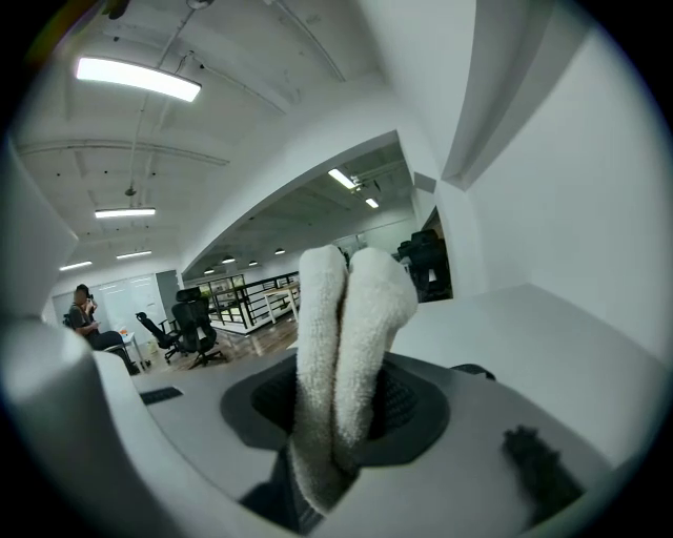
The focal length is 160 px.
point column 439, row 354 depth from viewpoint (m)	0.3
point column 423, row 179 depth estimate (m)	1.2
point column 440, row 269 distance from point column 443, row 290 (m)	0.3
